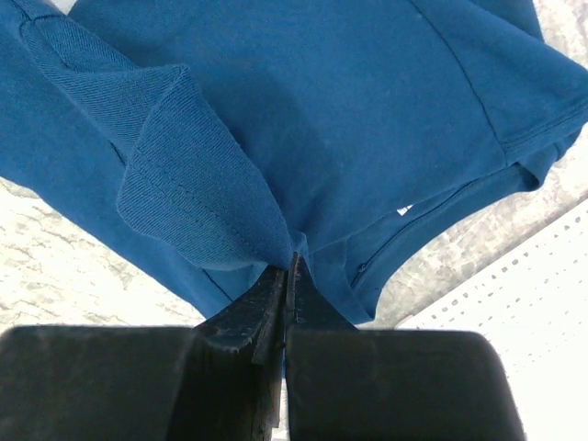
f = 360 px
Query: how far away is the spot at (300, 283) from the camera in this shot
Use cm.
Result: 10.8 centimetres
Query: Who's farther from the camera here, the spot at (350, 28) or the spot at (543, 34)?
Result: The spot at (543, 34)
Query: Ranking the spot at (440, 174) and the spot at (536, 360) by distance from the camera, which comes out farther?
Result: The spot at (536, 360)
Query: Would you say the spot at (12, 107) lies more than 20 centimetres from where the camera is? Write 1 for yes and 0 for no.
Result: 0
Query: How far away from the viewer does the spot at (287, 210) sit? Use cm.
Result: 21.0 centimetres
